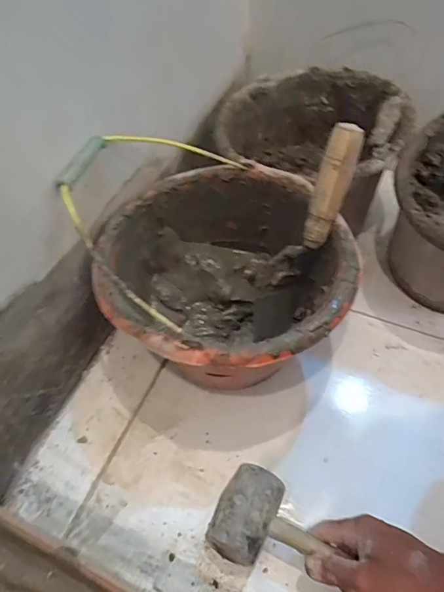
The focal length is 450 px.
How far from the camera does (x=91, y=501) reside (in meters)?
0.540

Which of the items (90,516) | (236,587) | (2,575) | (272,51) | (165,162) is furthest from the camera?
(272,51)

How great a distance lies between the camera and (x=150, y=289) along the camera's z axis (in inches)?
23.81

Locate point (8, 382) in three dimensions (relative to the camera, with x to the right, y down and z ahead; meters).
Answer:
(-0.237, 0.095, 0.497)

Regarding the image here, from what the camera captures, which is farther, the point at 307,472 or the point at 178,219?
the point at 178,219

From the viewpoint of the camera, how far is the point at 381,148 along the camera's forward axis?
0.574m

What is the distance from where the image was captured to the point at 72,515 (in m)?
0.533

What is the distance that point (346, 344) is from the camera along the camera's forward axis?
2.129 feet

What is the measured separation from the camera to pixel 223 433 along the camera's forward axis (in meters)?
0.581

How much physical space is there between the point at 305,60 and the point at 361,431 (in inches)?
27.59

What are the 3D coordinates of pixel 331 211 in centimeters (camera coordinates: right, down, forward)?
(12.2, -9.4, 50.2)

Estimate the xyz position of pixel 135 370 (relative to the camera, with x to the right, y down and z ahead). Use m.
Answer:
(-0.122, 0.107, 0.638)

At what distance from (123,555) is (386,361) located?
0.417 m

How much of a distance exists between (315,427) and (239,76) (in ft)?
2.032

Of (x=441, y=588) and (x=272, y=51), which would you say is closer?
(x=441, y=588)

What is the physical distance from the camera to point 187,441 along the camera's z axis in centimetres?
57.9

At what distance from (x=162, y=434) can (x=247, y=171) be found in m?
0.357

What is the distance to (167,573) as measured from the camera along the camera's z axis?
49.5cm

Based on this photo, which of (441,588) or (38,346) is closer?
(441,588)

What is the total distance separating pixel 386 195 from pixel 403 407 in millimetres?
357

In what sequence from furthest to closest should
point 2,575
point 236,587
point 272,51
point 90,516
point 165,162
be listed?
point 272,51
point 165,162
point 90,516
point 236,587
point 2,575

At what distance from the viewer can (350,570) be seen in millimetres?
397

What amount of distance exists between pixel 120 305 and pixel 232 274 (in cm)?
22.7
